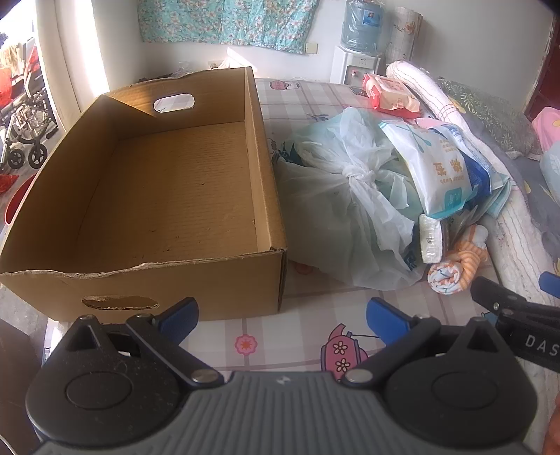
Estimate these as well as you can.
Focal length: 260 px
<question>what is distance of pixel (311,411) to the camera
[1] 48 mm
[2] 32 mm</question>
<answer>[1]</answer>
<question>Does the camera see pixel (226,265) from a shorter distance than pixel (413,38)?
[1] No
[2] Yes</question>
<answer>[2]</answer>
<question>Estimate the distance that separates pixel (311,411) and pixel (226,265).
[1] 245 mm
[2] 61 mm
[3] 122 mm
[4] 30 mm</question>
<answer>[3]</answer>
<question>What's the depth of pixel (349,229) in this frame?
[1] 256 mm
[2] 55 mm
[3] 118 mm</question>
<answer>[1]</answer>
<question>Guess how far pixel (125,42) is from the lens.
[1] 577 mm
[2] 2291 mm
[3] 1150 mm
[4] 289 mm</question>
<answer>[3]</answer>
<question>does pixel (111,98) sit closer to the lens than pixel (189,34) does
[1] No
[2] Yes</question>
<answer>[2]</answer>
